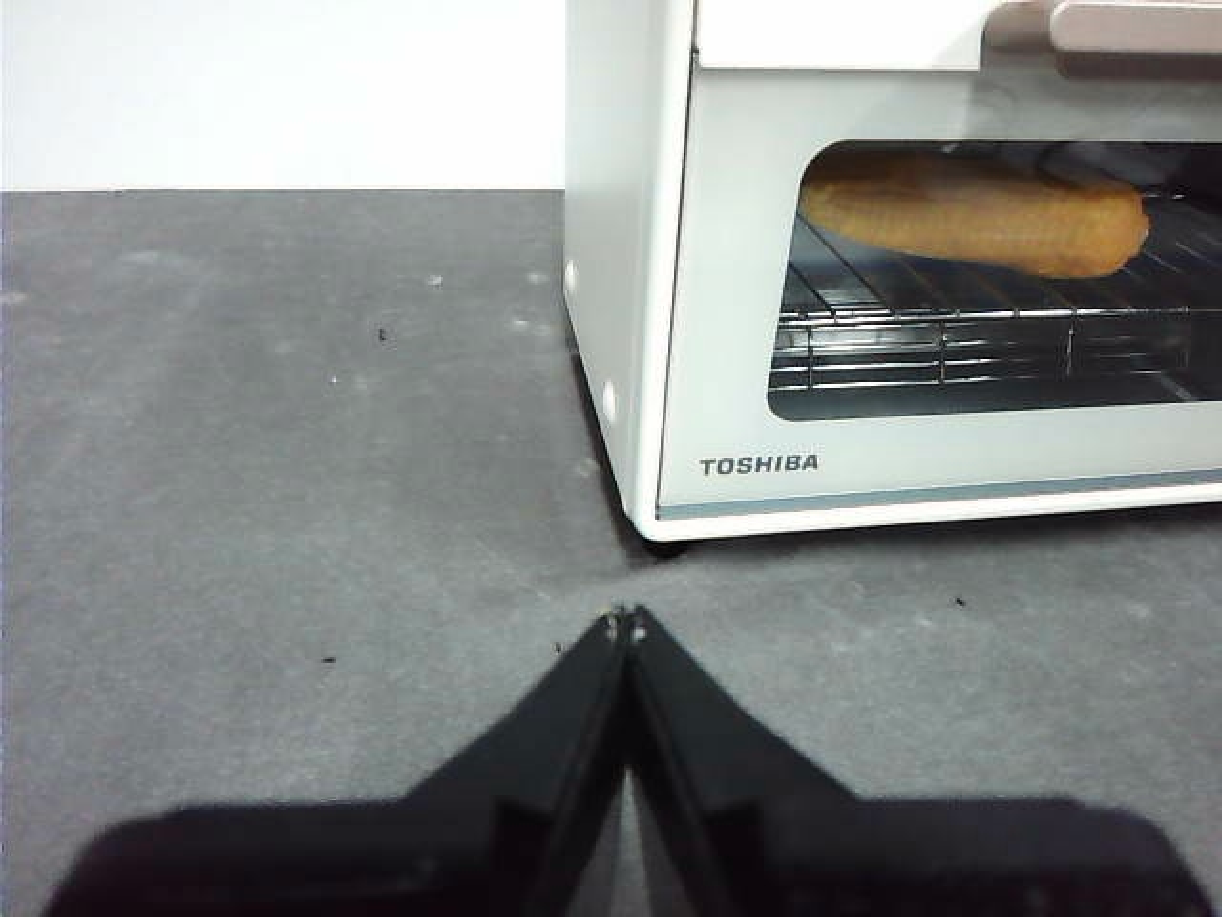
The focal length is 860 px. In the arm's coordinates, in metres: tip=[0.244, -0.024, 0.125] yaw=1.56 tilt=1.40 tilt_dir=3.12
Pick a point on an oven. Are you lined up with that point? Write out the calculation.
Oven: at (745, 423)
Where the gripper would land if it went straight down: below the image
Gap right in the image ≈ 0.038 m
Gap up in the image ≈ 0.152 m
Image right, in the arm's axes = (cos(yaw), sin(yaw)) = (cos(1.56), sin(1.56)) = (0.011, 1.000)
Image up, in the arm's axes = (-sin(yaw), cos(yaw)) = (-1.000, 0.011)
Move = gap right * image right + gap up * image up = 0.038 * (0.011, 1.000) + 0.152 * (-1.000, 0.011) = (-0.152, 0.040) m
New position = tip + move = (0.244, -0.024) + (-0.152, 0.040) = (0.092, 0.016) m
Distance to move = sqrt((-0.152)^2 + 0.040^2) = 0.157 m
Lined up (within 0.02 m)? 0.157 >= 0.02, so no
